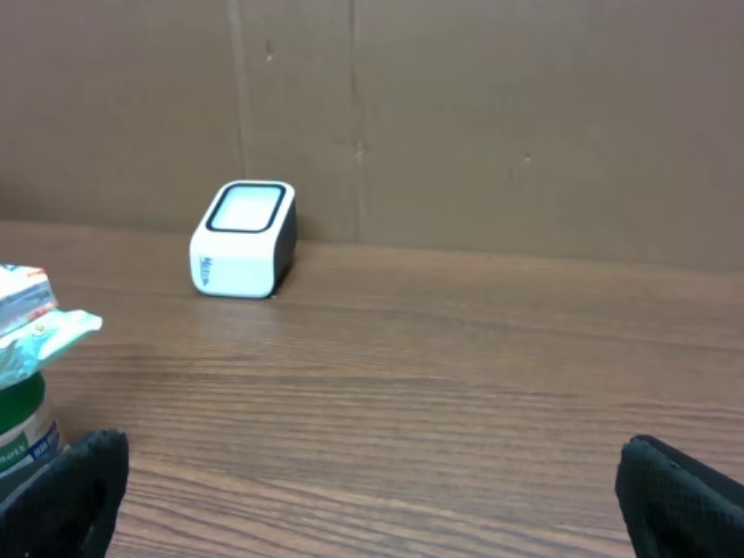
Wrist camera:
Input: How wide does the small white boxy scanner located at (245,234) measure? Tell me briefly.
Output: 10.9 cm
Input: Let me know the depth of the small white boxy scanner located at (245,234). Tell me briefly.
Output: 52.0 cm, roughly.
